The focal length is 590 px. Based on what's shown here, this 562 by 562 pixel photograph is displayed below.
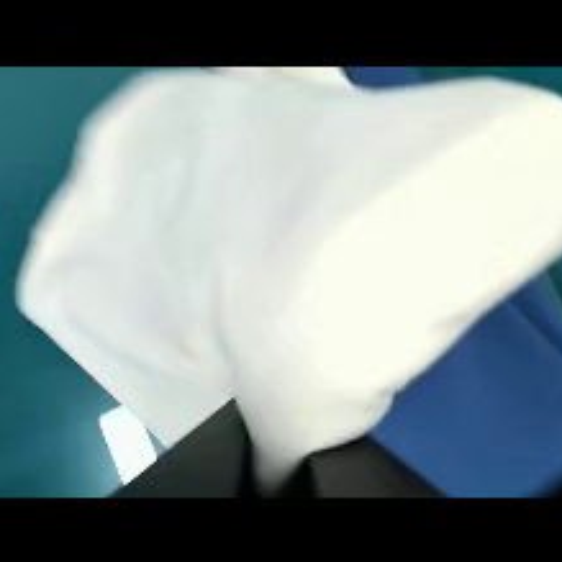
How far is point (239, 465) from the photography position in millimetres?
125

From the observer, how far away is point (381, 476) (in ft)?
0.358

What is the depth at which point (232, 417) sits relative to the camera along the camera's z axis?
0.140 meters

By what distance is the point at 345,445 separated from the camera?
0.124 metres

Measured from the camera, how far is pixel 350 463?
4.52 inches

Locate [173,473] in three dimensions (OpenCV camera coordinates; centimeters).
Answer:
(-2.1, 3.7, 10.9)

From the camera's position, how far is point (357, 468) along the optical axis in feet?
0.370

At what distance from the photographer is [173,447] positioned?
11.9 centimetres

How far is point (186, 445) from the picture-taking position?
12.3 cm

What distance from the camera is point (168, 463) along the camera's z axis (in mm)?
113
